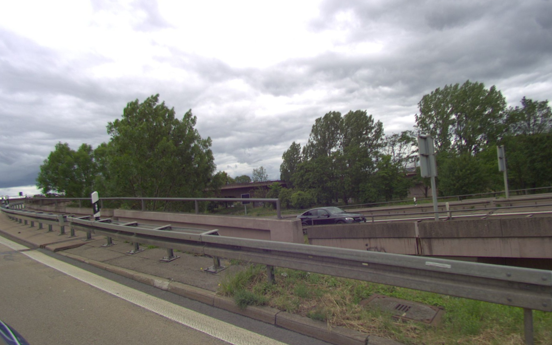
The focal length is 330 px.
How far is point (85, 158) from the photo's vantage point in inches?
1076

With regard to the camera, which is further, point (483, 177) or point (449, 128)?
point (449, 128)

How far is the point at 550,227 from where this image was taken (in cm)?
930

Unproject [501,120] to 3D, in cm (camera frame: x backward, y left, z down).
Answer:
(-5706, -3933, -877)

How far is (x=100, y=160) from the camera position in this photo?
27898mm

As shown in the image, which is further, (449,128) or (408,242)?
(449,128)

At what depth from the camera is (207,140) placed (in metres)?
16.1

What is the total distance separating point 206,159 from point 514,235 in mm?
12988

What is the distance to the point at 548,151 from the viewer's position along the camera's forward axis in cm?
4701

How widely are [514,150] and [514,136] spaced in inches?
93.1

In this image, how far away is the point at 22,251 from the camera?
8360 mm

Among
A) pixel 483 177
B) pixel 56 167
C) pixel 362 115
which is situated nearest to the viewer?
pixel 56 167

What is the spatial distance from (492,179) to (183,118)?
175 ft

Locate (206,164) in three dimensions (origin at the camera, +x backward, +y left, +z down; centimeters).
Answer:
(-1740, 373, -43)

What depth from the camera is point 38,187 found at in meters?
27.1

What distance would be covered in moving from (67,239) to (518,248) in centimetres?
1342

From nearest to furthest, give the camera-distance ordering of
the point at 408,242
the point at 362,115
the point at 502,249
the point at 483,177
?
the point at 502,249 → the point at 408,242 → the point at 483,177 → the point at 362,115

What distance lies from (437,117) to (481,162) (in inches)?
586

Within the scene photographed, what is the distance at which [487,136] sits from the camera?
60169 mm

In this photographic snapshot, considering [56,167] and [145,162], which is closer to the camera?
[145,162]

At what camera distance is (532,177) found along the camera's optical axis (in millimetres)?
48894

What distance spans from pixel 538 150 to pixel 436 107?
63.6ft

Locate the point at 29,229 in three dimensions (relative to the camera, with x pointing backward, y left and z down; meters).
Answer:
(-12.57, 9.60, 2.15)
